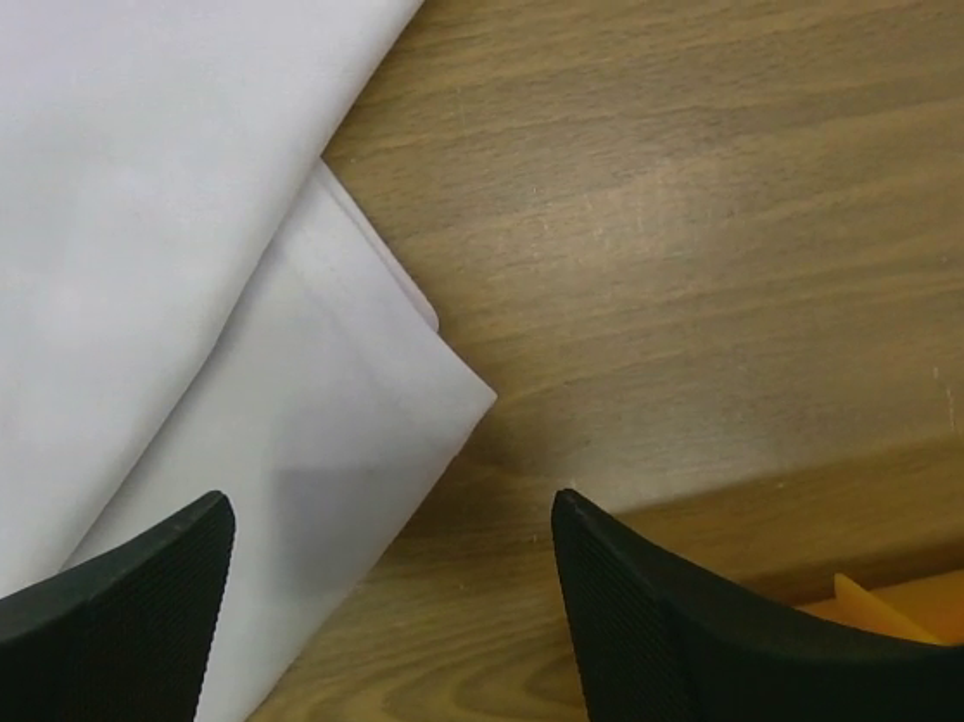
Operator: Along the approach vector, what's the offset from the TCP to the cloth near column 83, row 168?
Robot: 0.073 metres
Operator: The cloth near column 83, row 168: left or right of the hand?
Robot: left
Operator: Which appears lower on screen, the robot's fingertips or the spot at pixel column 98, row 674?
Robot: the spot at pixel column 98, row 674
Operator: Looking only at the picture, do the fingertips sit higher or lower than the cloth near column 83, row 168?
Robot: lower
